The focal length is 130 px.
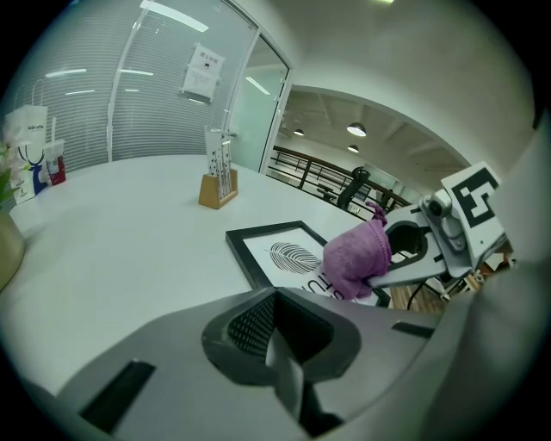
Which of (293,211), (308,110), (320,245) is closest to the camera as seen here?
(320,245)

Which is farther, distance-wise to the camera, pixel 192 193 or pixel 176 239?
pixel 192 193

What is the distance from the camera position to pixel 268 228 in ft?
0.66

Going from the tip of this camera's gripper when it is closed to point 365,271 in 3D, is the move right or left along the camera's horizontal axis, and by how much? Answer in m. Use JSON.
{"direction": "right", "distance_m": 0.087}

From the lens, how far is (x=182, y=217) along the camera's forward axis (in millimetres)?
182

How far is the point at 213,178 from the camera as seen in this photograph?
20.5 cm

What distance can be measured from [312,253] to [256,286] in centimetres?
10.5

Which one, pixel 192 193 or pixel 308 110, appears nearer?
pixel 192 193

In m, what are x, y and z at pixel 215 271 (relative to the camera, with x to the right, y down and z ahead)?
(-0.062, 0.054, 0.125)

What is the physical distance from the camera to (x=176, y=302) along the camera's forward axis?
0.277 ft

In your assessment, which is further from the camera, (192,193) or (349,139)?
(349,139)

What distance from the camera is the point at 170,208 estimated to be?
193 millimetres

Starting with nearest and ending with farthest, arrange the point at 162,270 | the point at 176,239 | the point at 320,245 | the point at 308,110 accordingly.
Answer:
the point at 162,270 < the point at 176,239 < the point at 320,245 < the point at 308,110

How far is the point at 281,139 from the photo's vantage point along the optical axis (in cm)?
472.2

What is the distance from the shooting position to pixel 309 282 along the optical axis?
0.458 feet

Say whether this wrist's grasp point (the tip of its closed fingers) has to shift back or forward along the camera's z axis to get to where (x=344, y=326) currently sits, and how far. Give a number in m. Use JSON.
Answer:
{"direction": "back", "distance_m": 0.065}

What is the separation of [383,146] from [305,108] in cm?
289.5

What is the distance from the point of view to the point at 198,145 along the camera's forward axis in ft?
3.48

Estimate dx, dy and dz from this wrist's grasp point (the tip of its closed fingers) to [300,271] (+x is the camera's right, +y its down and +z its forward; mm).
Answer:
(24, 9, 42)

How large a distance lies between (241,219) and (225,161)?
0.429 feet

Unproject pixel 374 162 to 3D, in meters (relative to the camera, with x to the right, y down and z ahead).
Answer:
(3.483, -2.034, 3.638)

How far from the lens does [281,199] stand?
1.236ft

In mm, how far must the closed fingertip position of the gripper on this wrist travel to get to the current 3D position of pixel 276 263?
43

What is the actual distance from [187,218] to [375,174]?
5.60m

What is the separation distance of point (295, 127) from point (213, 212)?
535.7 centimetres

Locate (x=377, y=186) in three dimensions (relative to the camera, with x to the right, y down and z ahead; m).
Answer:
(1.546, -0.517, 1.624)

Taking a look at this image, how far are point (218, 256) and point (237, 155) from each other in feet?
7.99
